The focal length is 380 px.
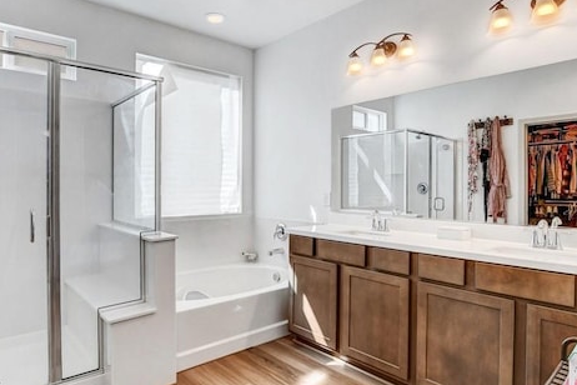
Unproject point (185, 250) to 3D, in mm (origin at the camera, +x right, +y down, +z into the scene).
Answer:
(-987, 552, 3604)

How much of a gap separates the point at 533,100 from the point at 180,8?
269 centimetres

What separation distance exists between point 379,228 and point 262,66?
2188 millimetres

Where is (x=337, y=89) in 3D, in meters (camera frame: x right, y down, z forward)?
(0.43, -0.90, 3.27)

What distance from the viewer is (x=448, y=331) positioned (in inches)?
81.8

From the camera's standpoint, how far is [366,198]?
3.09 meters

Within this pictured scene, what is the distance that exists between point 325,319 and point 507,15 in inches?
88.6

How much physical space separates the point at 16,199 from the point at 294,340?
229 centimetres

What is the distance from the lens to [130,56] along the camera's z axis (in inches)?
127

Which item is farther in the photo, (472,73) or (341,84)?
(341,84)

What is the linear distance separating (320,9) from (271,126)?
1.23 meters

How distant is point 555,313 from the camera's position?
172 centimetres

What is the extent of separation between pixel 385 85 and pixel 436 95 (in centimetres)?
44

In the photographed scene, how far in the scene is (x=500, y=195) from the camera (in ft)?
7.70

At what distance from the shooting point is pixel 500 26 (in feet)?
7.33

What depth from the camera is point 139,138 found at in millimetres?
2737

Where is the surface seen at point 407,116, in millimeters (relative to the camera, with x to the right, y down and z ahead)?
(875, -558, 2794)

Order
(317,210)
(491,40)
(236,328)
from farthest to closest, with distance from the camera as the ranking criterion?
(317,210) > (236,328) > (491,40)

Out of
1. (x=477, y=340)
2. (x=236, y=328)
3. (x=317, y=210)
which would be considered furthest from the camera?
(x=317, y=210)

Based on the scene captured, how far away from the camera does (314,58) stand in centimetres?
347

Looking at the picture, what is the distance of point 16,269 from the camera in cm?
258

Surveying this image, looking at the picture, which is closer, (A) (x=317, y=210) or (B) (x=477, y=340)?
(B) (x=477, y=340)

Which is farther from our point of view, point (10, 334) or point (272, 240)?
point (272, 240)
